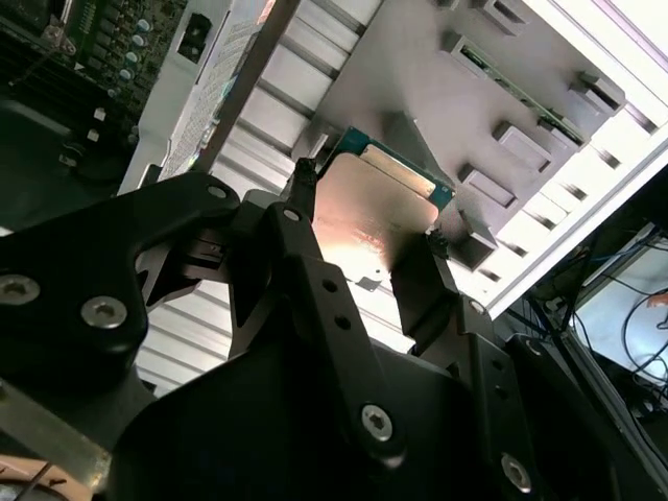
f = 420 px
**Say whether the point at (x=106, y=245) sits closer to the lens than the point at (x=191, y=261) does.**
Yep.

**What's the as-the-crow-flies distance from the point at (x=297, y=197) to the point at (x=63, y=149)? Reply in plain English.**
Taking depth into account, the point at (x=297, y=197) and the point at (x=63, y=149) are 29.8 centimetres apart.

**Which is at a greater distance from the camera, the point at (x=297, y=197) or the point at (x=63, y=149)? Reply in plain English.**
From the camera's viewpoint, the farther of the point at (x=297, y=197) and the point at (x=63, y=149) is the point at (x=63, y=149).

